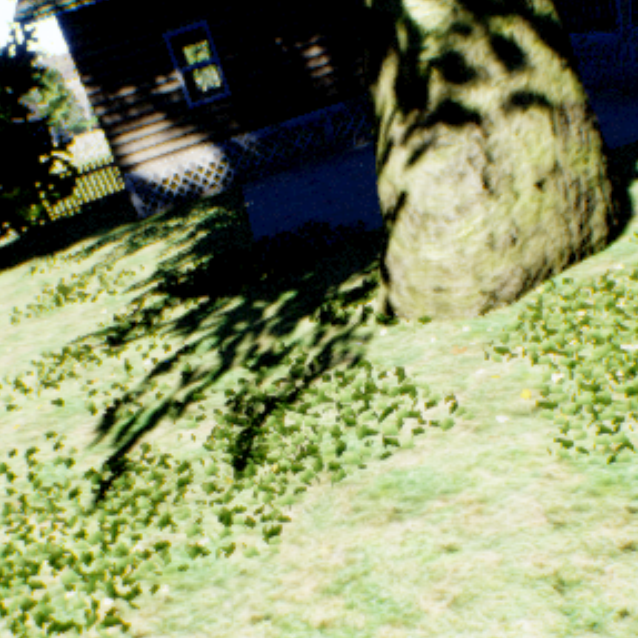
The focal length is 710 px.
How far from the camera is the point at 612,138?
11214 mm

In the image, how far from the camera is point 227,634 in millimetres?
3568

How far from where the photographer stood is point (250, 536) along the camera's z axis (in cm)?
434

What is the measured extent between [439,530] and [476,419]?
1186 millimetres

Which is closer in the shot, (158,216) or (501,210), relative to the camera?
(501,210)

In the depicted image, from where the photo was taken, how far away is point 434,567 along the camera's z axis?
11.8 ft

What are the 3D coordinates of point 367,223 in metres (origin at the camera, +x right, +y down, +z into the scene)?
(0.74, -1.34, 10.95)

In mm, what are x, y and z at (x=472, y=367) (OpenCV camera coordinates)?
(1216, 415, 5600)

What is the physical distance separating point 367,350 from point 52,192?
13176 mm

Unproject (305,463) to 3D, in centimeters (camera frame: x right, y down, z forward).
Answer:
(-9, 105, 499)

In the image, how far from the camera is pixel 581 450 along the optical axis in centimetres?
413

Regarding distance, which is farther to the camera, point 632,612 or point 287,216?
point 287,216

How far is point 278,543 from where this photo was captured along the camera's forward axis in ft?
13.7

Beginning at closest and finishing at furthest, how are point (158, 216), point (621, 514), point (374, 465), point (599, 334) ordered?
point (621, 514), point (374, 465), point (599, 334), point (158, 216)

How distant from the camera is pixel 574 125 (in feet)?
22.5

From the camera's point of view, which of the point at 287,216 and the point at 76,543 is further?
the point at 287,216

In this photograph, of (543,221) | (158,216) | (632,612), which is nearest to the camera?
(632,612)

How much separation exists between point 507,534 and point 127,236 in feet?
46.4

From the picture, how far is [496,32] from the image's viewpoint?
6486mm

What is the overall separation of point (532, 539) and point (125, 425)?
4.21 metres

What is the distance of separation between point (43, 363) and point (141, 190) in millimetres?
11171

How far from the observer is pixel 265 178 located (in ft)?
59.5

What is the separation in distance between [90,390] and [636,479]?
19.2ft
